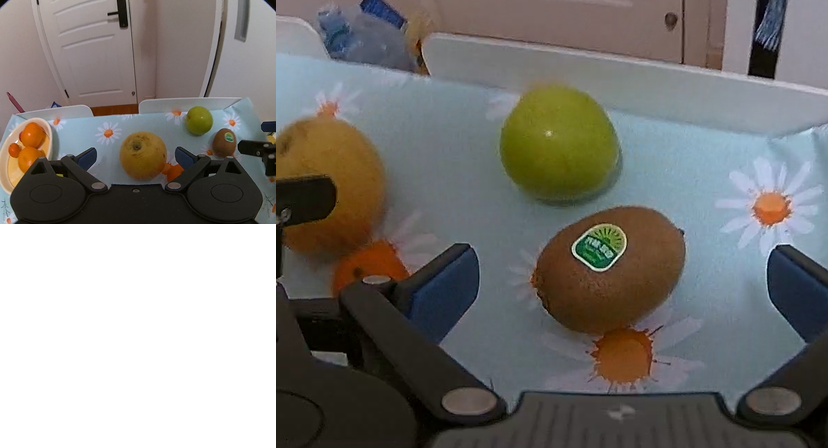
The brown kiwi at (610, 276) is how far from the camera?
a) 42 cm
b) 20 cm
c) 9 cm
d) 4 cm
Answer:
b
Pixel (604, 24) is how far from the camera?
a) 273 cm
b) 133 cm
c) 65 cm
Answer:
b
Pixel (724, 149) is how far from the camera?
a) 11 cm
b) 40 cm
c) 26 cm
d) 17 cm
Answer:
c
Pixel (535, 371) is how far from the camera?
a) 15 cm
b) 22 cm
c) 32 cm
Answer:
b
